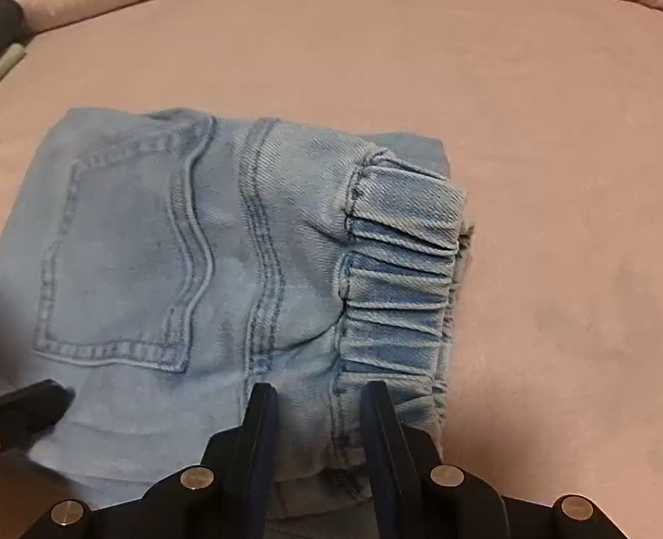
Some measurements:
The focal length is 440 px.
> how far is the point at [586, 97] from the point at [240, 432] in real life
0.286 meters
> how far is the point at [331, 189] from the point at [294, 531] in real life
0.103 meters
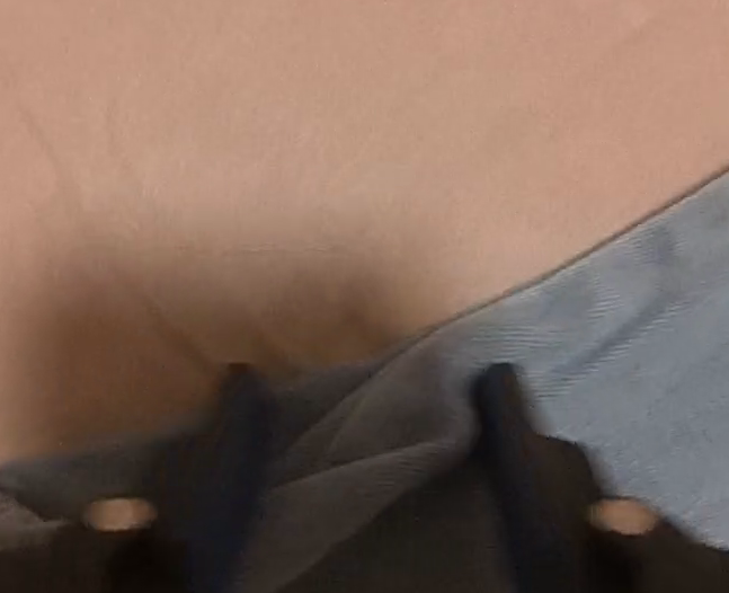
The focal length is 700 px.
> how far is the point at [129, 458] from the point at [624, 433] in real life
0.088 meters
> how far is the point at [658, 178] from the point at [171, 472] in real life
0.110 meters
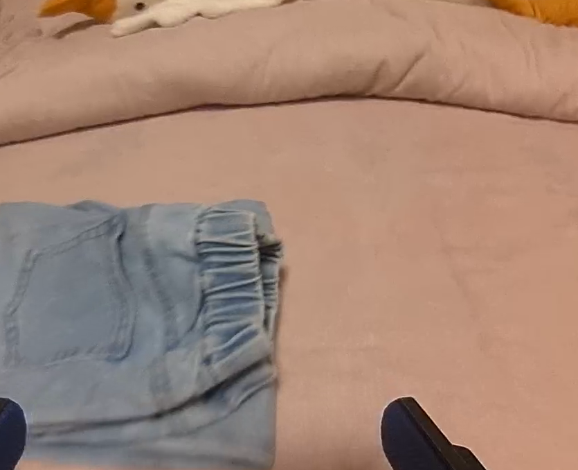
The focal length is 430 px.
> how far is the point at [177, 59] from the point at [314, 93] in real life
0.149 meters
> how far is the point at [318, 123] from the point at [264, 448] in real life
0.314 meters
